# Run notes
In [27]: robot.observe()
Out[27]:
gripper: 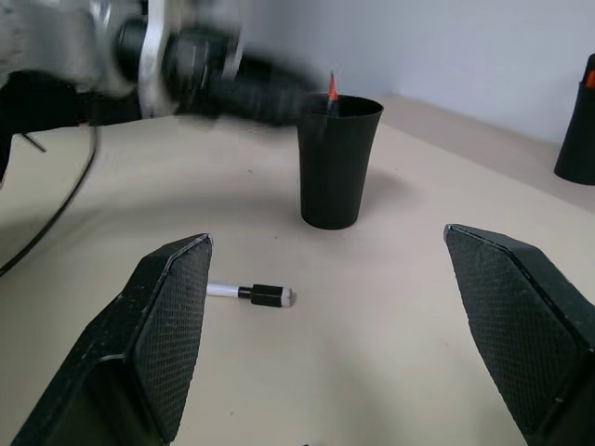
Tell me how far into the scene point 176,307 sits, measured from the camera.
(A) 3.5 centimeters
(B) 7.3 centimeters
B
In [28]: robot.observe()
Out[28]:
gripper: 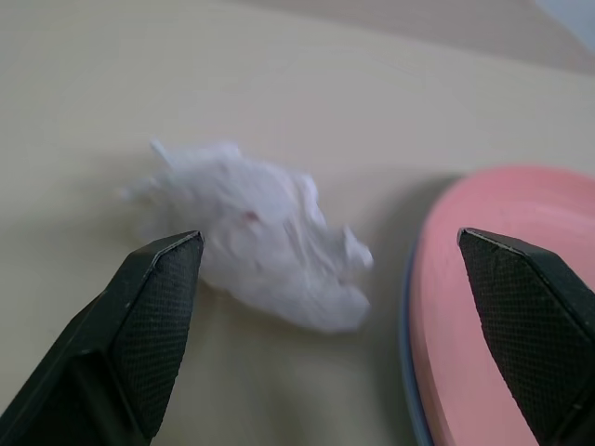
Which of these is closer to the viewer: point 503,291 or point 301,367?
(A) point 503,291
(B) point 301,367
A
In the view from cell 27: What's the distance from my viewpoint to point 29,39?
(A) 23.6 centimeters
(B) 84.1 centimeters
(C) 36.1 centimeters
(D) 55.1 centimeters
A
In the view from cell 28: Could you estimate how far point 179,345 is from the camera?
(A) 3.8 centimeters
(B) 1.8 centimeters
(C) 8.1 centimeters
C
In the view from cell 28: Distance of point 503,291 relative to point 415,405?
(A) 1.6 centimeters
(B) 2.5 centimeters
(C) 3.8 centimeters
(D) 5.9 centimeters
D
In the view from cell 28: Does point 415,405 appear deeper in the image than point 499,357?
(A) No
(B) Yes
B
